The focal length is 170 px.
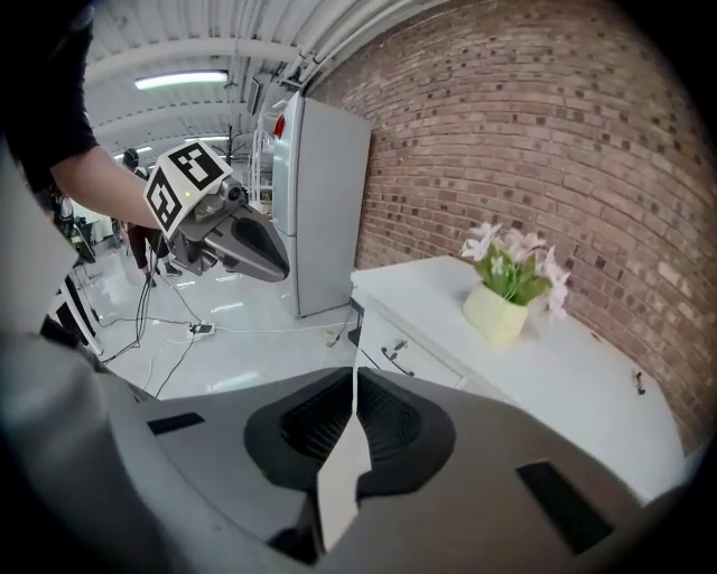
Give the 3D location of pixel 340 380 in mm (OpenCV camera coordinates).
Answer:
(-10, 58, 94)

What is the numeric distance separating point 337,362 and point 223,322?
997mm

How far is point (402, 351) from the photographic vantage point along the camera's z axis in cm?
41.8

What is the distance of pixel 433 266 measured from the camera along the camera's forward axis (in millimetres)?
616

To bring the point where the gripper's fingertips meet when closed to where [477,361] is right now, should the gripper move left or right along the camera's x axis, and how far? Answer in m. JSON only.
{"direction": "right", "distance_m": 0.206}

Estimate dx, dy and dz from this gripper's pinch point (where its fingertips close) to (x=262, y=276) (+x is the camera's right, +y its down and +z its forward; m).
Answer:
(-0.109, -0.062, 0.086)

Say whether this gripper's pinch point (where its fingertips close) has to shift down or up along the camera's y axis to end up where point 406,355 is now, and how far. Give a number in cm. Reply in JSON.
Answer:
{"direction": "down", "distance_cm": 13.3}

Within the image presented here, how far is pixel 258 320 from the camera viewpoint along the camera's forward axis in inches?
50.02

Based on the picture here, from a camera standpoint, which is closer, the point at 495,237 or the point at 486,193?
the point at 495,237

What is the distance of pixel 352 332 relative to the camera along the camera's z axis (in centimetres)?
129.1

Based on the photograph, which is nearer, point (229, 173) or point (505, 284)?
point (229, 173)

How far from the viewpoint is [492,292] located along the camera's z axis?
270 mm

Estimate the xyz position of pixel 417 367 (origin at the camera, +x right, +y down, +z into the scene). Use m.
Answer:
(0.150, 0.208, 0.385)

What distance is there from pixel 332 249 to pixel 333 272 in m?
0.202

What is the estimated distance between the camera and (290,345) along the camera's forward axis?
43.71 inches

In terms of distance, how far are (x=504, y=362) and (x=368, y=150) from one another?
4.538ft

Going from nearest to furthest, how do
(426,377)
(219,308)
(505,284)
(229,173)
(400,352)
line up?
(229,173)
(505,284)
(426,377)
(400,352)
(219,308)

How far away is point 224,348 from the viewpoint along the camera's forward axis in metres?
0.968

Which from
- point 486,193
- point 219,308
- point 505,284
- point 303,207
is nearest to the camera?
point 505,284

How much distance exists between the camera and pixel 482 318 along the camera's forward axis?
0.939ft

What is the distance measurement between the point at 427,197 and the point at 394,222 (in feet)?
0.925

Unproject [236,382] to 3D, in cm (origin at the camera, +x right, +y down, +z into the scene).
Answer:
(-70.0, 57.8, 78.6)

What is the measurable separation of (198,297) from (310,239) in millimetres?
1395

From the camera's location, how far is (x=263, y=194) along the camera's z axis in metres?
1.937

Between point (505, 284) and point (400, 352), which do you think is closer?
point (505, 284)

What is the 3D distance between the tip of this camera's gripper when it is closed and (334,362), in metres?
1.059

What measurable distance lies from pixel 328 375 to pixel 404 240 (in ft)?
3.525
